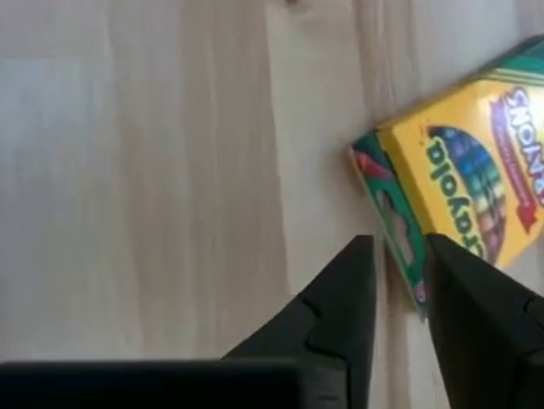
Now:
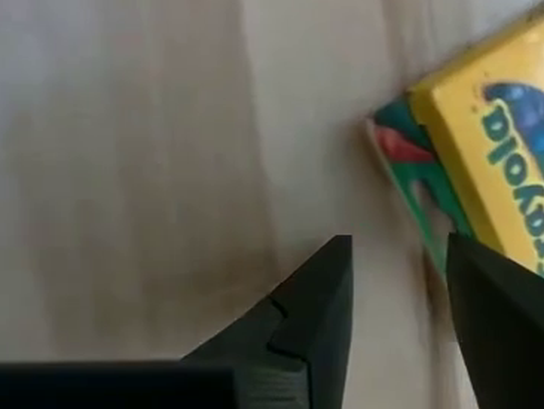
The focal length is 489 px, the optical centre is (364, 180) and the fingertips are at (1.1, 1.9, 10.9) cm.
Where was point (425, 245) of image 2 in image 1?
[386, 238]
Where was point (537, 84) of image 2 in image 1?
[464, 128]
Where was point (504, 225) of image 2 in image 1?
[441, 224]
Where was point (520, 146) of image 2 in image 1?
[452, 169]
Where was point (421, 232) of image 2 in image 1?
[383, 228]
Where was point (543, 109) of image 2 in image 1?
[468, 145]
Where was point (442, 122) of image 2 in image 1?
[399, 150]
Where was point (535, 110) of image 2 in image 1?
[463, 146]
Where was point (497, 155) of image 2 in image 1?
[436, 175]
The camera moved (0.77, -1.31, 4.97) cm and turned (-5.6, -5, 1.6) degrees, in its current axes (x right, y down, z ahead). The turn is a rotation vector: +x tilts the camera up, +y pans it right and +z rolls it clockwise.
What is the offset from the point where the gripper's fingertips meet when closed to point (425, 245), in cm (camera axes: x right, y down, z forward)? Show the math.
Same point in image 1: (386, 238)
Lens distortion: small
Without the rotation = (386, 238) rotated by (5.6, 5, -1.6) degrees = (430, 189)
Shift in y = 189 - 245 = -56 px
Pixels from centre = 189 - 180 = 9 px
Depth = (focal length · move down - pixels from centre · move ahead) / shift = (489 · (-1.31) - 9 · 4.97) / (-56) = (-640.59 - 44.73) / (-56) = -685.32 / (-56) = 12.2 cm
Right of the camera = (x - centre x) · depth / focal length = (425 - 364) · 12.2 / 489 = 1.5 cm
Down from the camera = (y - centre y) · depth / focal length = (245 - 180) · 12.2 / 489 = 1.6 cm
Offset = (right, down, depth) - fingertips = (1.5, 1.6, 12.2) - (1.1, 1.9, 10.9) = (0.4, -0.3, 1.3) cm
Would the fingertips close on that exact spot? maybe
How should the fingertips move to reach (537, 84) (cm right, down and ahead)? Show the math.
Same point in image 1: (464, 128)
Lens distortion: small
Without the rotation = (464, 128) rotated by (5.6, 5, -1.6) degrees = (509, 74)
Shift in x = 509 - 537 = -28 px
Pixels from centre = 509 - 364 = 145 px
Depth = (focal length · move right - pixels from centre · move ahead) / shift = (489 · 0.77 - 145 · 4.97) / (-28) = (376.53 - 720.65) / (-28) = -344.12 / (-28) = 12.3 cm
Right of the camera = (x - centre x) · depth / focal length = (537 - 364) · 12.3 / 489 = 4.4 cm
Down from the camera = (y - centre y) · depth / focal length = (84 - 180) · 12.3 / 489 = -2.4 cm
Offset = (right, down, depth) - fingertips = (4.4, -2.4, 12.3) - (1.1, 1.9, 10.9) = (3.3, -4.3, 1.4) cm
Would the fingertips close on that exact spot? no
